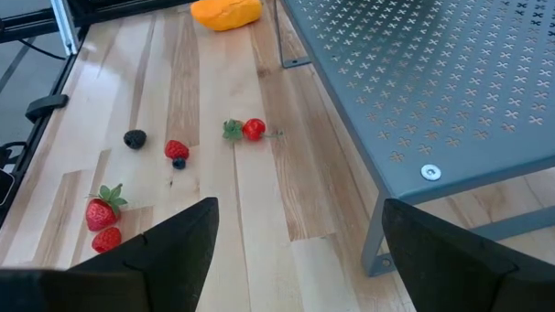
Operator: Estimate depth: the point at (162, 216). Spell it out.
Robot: Three hundred eight millimetres
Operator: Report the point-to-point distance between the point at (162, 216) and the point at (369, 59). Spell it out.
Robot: Two hundred forty-five millimetres
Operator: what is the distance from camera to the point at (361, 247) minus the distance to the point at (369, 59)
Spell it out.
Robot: Fifty-six millimetres
